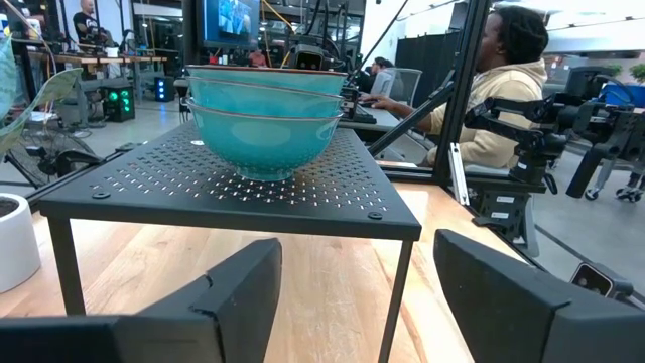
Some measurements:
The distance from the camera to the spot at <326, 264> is seventeen inches.
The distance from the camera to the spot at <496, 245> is twenty inches.
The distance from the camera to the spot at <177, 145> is twelve inches.
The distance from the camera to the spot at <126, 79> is one hundred thirty-seven inches.
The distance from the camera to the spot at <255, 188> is nine inches.
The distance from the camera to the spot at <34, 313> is twelve inches.
